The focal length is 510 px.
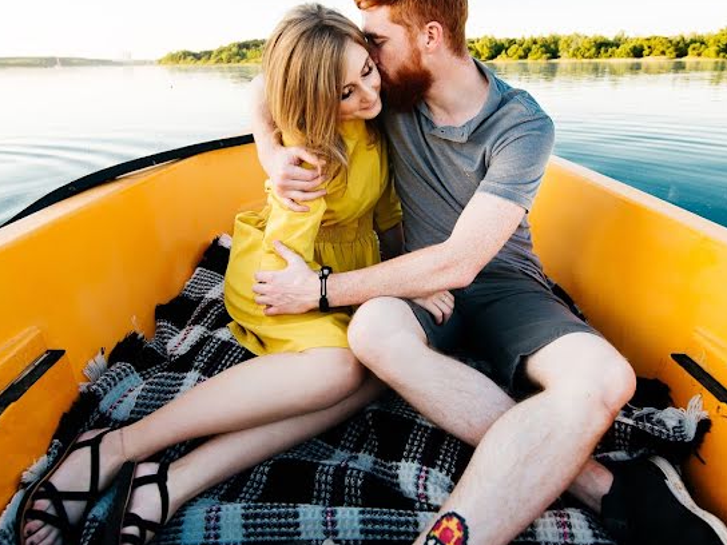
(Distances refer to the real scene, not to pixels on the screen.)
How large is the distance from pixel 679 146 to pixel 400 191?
5.84 metres

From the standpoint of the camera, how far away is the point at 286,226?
125cm

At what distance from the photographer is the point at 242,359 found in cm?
147

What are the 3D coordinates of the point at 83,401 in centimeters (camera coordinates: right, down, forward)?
(-66, 30, 125)

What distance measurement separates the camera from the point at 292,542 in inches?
38.9

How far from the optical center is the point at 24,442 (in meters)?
1.05

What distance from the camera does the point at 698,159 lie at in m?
5.24

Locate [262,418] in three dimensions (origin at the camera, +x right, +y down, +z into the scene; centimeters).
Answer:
(-21, 30, 110)

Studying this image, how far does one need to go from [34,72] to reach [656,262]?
3915cm

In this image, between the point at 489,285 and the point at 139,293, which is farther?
the point at 139,293

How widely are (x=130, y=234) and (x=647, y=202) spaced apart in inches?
58.0

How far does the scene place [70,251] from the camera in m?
1.27

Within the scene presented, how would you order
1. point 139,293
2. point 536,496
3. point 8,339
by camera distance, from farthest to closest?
point 139,293 → point 8,339 → point 536,496

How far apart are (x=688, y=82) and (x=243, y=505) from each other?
54.7 ft

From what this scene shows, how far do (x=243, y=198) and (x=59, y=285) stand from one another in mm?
1196

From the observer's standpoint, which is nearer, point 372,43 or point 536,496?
point 536,496

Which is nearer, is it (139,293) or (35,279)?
(35,279)

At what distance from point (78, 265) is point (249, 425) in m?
0.62

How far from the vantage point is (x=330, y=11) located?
1.20 meters

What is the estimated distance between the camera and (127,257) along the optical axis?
5.07 ft

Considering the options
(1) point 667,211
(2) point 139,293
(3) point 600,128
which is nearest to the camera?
(1) point 667,211

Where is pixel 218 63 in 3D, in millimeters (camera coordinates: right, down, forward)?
(-11968, -17422, 41701)

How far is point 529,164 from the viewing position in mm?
1164
